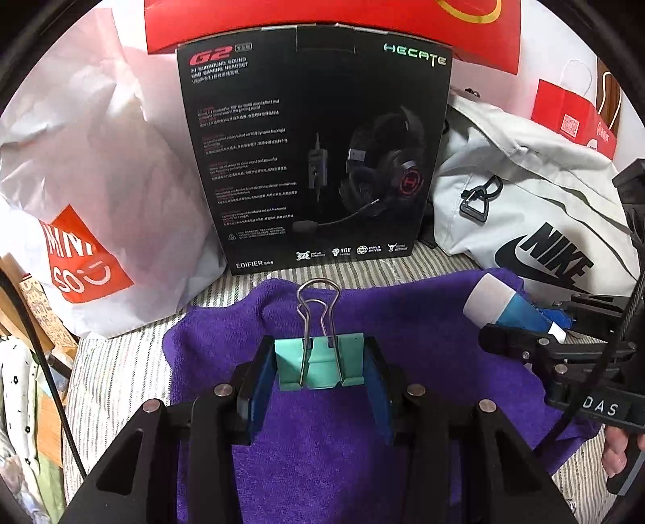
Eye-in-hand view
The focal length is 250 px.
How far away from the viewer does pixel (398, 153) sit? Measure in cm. 18.3
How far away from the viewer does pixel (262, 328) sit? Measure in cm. 18.5
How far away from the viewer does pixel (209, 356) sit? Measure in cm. 17.7
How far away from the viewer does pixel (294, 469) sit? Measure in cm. 13.6
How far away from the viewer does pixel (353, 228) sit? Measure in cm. 23.9
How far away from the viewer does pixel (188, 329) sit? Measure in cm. 17.8
